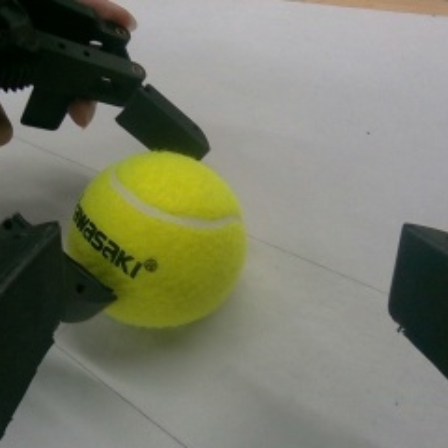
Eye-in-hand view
How wide do my fingers need to spread to hold the tennis ball, in inches? Number only. 2.1
